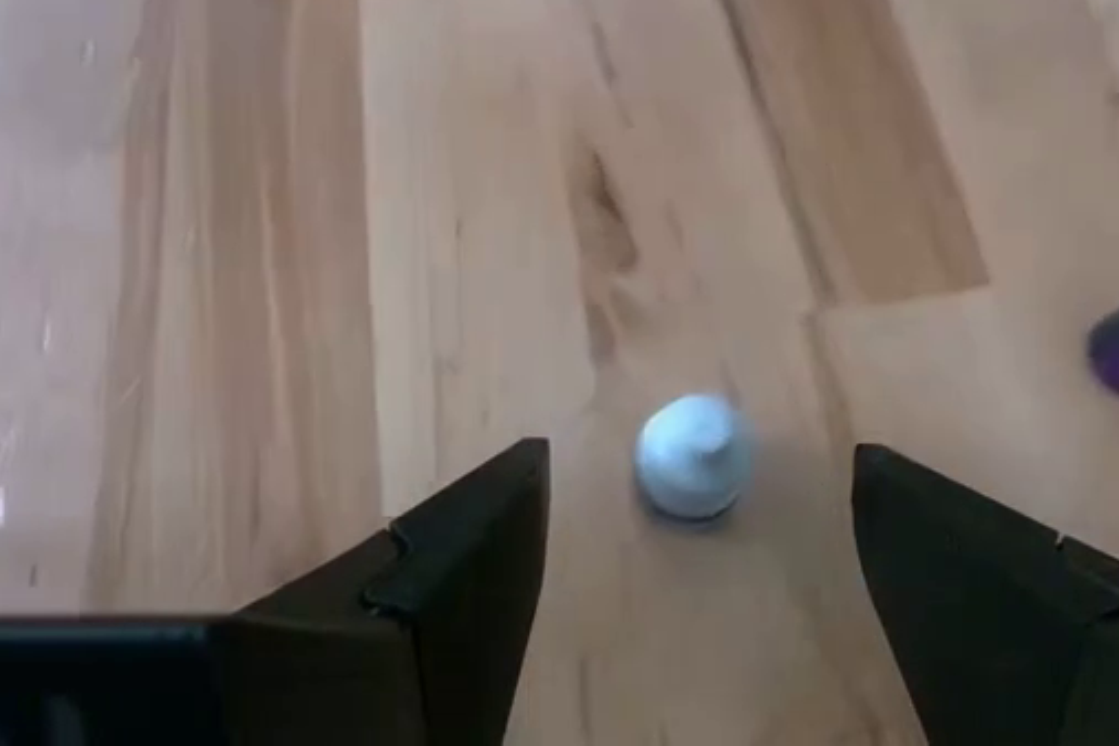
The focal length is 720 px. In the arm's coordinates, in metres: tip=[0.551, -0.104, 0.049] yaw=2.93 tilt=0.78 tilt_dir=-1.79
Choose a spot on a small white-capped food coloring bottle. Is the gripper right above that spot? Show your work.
Small white-capped food coloring bottle: pixel (691, 457)
Where the gripper would land: (716, 479)
Error right in the image ≈ -0.003 m
Error up in the image ≈ 0.001 m
Image right, in the arm's axes = (cos(yaw), sin(yaw)) = (cos(2.93), sin(2.93)) = (-0.978, 0.210)
Image up, in the arm's axes = (-sin(yaw), cos(yaw)) = (-0.210, -0.978)
Move = error right × image right + error up × image up = -0.003 × (-0.978, 0.210) + 0.001 × (-0.210, -0.978) = (0.003, -0.002) m
Goal = tip + move = (0.551, -0.104) + (0.003, -0.002) = (0.554, -0.106) m
Distance to move = √(0.003² + (-0.002)²) = 0.004 m
Lined up (within 0.02 m)? 0.004 < 0.02, so yes
